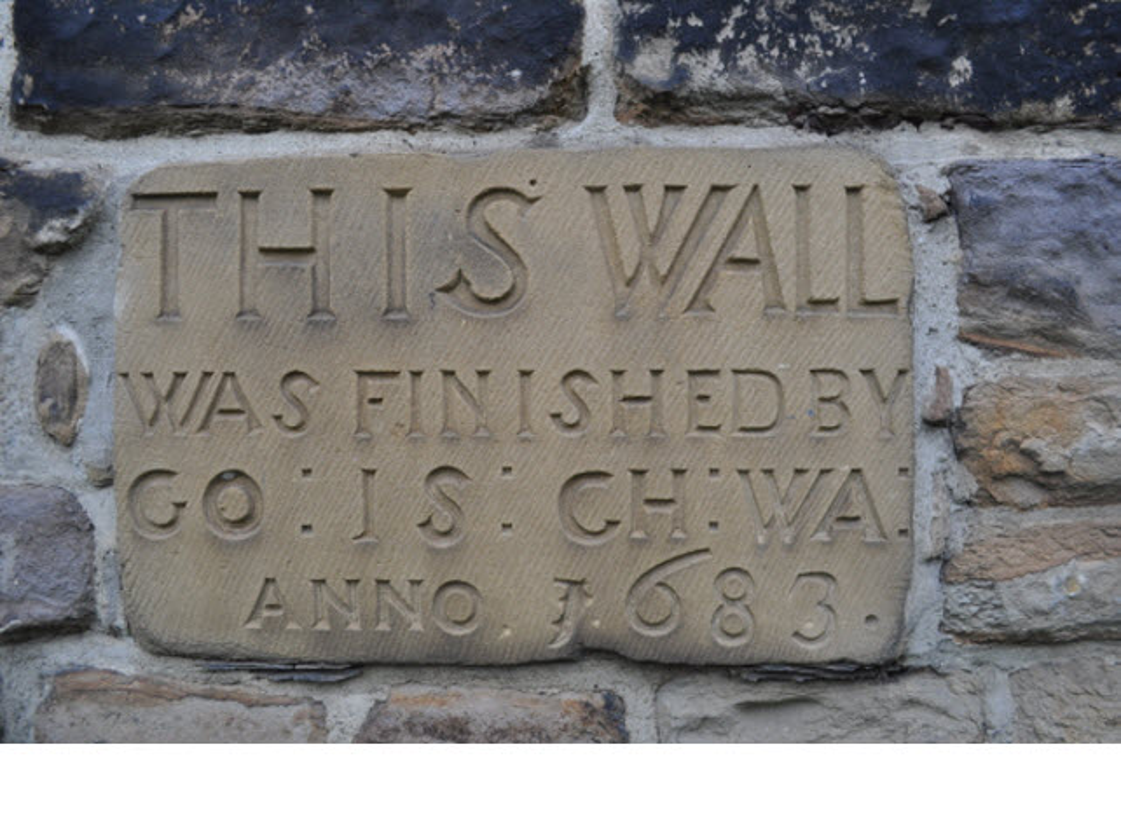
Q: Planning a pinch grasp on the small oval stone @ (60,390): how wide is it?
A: 38 mm.
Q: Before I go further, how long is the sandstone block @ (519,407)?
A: 554 mm.
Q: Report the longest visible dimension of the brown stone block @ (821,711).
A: 228 mm.
